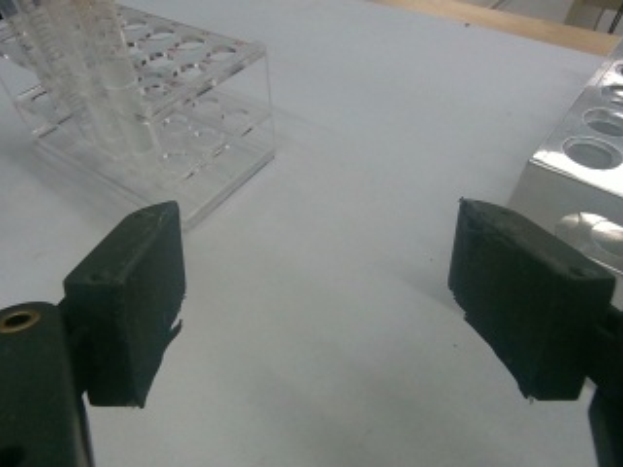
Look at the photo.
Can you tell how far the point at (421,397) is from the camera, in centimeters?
I'd say 17.0 cm.
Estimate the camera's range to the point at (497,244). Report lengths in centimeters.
Approximately 8.6 cm.
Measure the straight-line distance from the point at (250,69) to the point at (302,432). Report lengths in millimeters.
That's roughly 286 mm.
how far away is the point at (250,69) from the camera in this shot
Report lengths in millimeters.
347 mm.
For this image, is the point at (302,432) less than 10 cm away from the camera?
nope
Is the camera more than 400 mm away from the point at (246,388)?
nope
